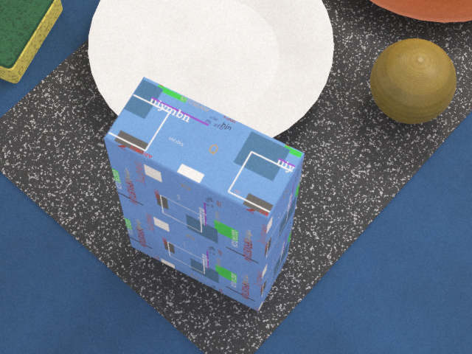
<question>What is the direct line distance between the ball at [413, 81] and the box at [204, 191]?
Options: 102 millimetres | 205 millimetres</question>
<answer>205 millimetres</answer>
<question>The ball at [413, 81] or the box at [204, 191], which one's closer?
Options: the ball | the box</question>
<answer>the box</answer>
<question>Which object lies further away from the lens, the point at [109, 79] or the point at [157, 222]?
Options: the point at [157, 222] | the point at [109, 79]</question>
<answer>the point at [109, 79]</answer>
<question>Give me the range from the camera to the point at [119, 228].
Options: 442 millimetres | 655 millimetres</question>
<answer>655 millimetres</answer>
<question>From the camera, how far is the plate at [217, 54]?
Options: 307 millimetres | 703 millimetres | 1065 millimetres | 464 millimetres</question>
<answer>703 millimetres</answer>
